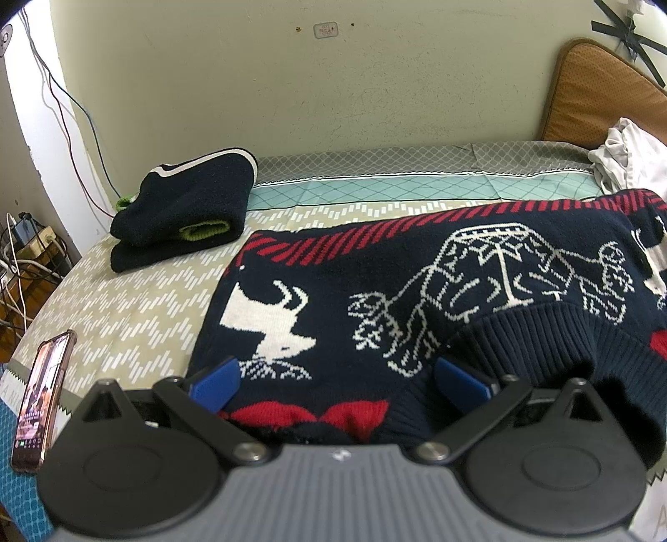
> Guess how far the surface at x=137, y=313 is from the lens. Use centimeters. Use a full sentence.
From the look of it, the surface at x=137, y=313 is 24.3 centimetres from the camera.
> What distance is the surface at x=294, y=120 from the camera at, in centimeters? Use a full sentence.
The surface at x=294, y=120 has a depth from the camera of 42.1 centimetres.
> distance camera the surface at x=89, y=308
Use centimeters. Use a full sentence.
The surface at x=89, y=308 appears at a camera distance of 26.6 centimetres.
> Please estimate how far the surface at x=307, y=95 lies from the surface at x=92, y=165. Use centimeters. Use a full sentence.
The segment joining the surface at x=307, y=95 and the surface at x=92, y=165 has a length of 51.3 centimetres.
> what depth is the bed at pixel x=138, y=300 at
Use centimeters. Use a full sentence.
From the viewpoint of this photo, the bed at pixel x=138, y=300 is 25.8 centimetres away.
> Please report the distance between the lens and the surface at x=420, y=69. Use centimeters. Use a full sentence.
Along the camera's viewing axis, the surface at x=420, y=69 is 34.5 centimetres out.
